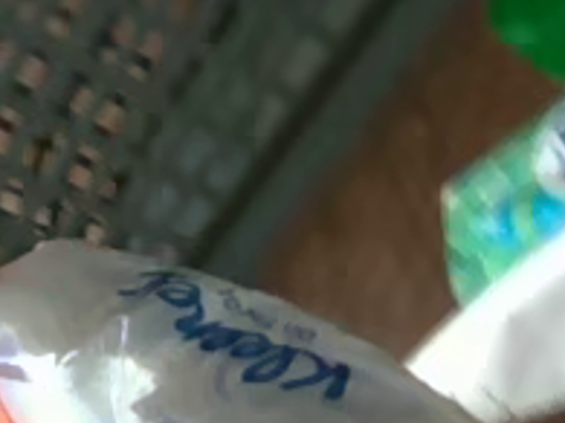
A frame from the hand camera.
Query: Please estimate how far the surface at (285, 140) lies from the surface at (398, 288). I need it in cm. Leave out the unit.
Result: 14.1
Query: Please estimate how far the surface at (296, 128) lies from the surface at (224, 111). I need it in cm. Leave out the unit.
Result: 4.4
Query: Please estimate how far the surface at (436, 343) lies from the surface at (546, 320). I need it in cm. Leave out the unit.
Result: 3.7
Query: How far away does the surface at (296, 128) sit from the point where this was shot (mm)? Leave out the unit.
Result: 525
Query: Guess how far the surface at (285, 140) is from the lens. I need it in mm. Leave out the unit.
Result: 529
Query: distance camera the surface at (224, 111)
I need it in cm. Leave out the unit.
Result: 50.6
